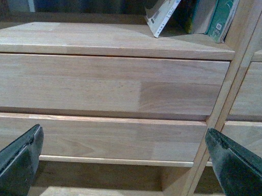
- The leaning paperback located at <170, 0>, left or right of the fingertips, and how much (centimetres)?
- right 12.9 centimetres
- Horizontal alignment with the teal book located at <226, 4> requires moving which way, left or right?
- right
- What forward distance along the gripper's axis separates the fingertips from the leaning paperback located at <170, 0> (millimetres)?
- 390 millimetres
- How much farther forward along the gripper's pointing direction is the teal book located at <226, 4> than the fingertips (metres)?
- 0.351 metres
